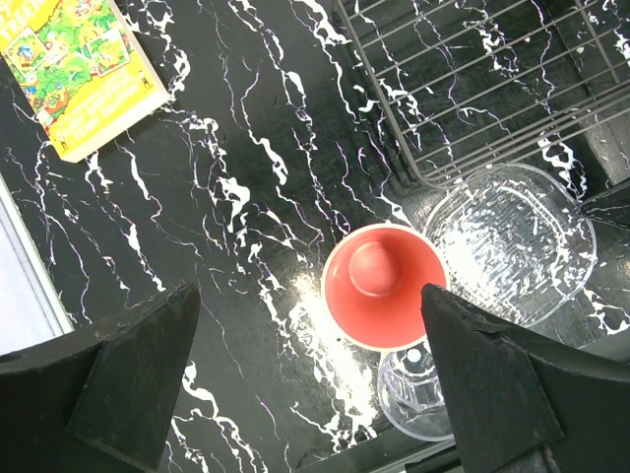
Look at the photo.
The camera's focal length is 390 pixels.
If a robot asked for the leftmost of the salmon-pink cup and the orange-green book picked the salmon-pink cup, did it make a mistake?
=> Yes.
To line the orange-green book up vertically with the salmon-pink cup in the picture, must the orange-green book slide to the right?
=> Yes.
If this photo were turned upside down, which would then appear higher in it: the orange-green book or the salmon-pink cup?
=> The salmon-pink cup.
